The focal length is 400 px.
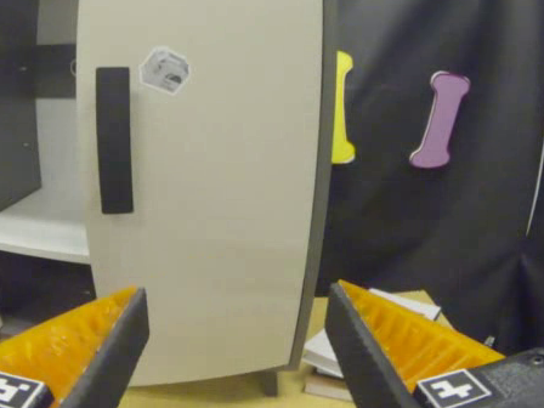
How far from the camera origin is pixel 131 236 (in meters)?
0.419

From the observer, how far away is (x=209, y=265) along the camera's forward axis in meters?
0.447

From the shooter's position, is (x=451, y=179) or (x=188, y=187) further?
(x=451, y=179)

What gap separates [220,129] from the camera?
0.388 m

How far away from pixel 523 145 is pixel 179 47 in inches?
39.52

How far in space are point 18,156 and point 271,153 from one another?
0.488 metres

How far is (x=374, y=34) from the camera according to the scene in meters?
0.844

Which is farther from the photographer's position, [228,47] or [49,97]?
[49,97]

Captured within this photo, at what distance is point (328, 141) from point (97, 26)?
28.4cm

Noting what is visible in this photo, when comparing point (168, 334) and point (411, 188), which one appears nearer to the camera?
point (168, 334)

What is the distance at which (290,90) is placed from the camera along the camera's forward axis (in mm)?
381

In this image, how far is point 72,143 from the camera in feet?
2.151

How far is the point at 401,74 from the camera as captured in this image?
885 mm

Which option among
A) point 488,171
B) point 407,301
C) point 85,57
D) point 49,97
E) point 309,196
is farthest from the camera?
point 488,171

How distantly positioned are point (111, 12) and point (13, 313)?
60.7 cm

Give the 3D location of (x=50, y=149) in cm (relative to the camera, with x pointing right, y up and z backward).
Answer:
(-42.9, 10.6, -65.9)

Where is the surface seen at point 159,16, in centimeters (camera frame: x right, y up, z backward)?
(-11.1, 21.2, -33.5)

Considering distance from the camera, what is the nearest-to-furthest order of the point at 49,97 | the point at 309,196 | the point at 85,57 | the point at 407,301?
1. the point at 85,57
2. the point at 309,196
3. the point at 49,97
4. the point at 407,301

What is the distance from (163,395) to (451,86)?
3.321 feet

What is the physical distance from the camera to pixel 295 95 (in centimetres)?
38.4

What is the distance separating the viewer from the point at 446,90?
0.899 meters

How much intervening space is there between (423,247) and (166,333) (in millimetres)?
836

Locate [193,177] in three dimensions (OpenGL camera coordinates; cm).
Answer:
(-8.3, 3.0, -40.4)
